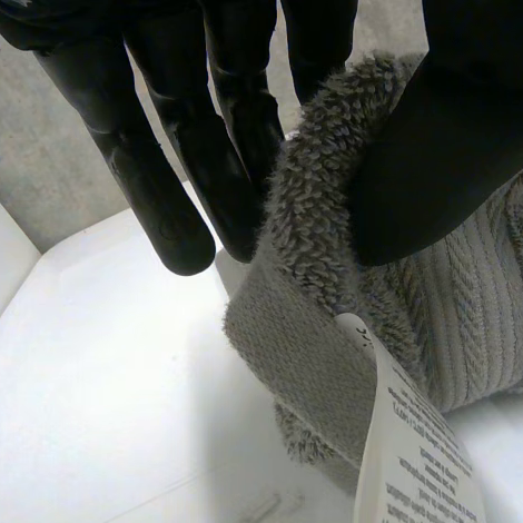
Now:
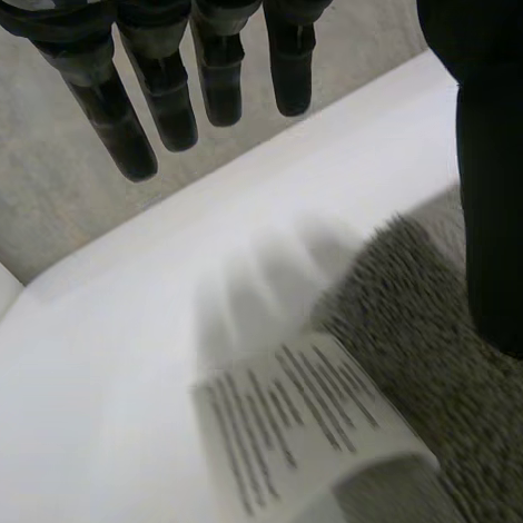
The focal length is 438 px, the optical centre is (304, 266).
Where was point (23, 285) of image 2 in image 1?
[41, 253]
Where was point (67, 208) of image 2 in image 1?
[82, 193]
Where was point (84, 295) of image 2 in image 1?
[99, 260]
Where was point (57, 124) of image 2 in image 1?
[81, 126]
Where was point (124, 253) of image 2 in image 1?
[129, 231]
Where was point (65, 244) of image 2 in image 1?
[77, 222]
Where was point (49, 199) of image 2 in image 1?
[68, 185]
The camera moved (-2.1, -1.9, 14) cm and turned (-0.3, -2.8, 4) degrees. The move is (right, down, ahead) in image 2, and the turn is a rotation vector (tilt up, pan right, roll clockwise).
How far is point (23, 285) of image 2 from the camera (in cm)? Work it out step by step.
Match in image 1: (41, 253)
Lens distortion: small
With the camera's turn undone = (41, 253) rotated by (0.3, 2.8, -4) degrees = (69, 268)
Disparity in x = 69 − 23 = 46 px
Pixels from centre = 69 − 304 = -235 px
Depth = (focal length × move right − pixels from centre × move ahead) / disparity = (438 × (-2.1) − (-235) × 14) / 46 = (-919.8 − (-3290)) / 46 = 2370.2 / 46 = 51.5 cm
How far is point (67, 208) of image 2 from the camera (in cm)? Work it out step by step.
Match in image 1: (82, 193)
Lens distortion: small
With the camera's turn undone = (82, 193) rotated by (0.3, 2.8, -4) degrees = (104, 207)
Disparity in x = 104 − 67 = 37 px
Pixels from centre = 104 − 304 = -200 px
Depth = (focal length × move right − pixels from centre × move ahead) / disparity = (438 × (-2.1) − (-200) × 14) / 37 = (-919.8 − (-2800)) / 37 = 1880.2 / 37 = 50.8 cm
